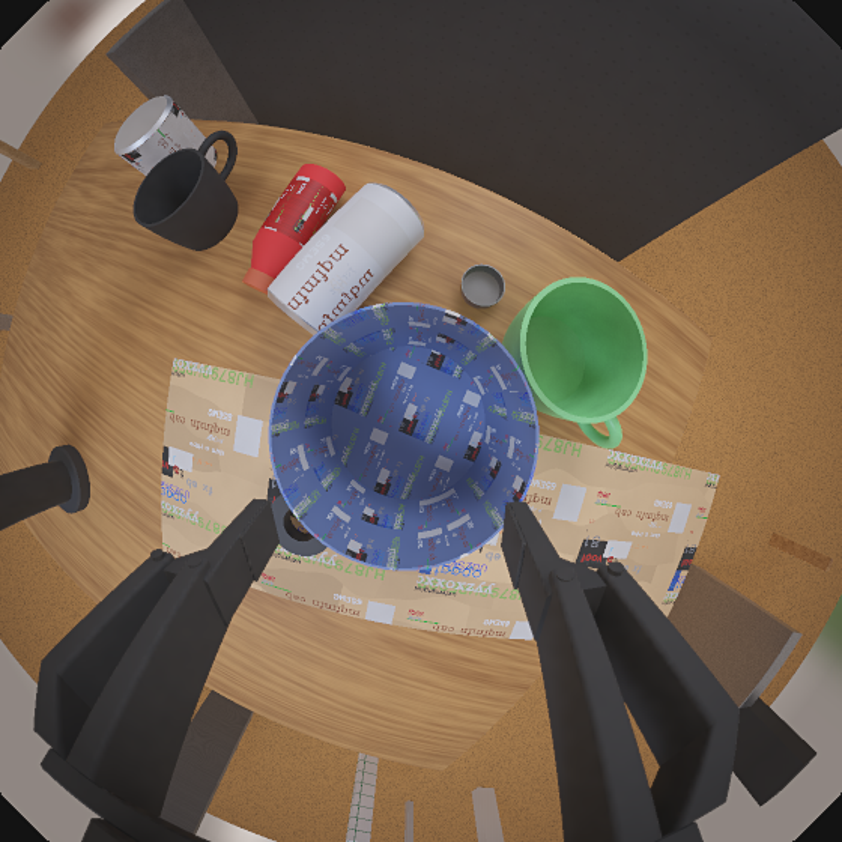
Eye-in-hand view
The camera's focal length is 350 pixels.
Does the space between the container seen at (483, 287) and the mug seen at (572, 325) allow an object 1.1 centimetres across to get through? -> yep
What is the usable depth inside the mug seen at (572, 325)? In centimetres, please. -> 8.0 centimetres
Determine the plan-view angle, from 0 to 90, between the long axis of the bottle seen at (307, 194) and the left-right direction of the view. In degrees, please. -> 64°
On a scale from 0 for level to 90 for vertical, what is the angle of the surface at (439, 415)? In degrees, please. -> 0°
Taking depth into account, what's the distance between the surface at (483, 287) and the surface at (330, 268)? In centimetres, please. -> 13.3 centimetres
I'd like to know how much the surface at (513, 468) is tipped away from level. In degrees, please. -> 89°
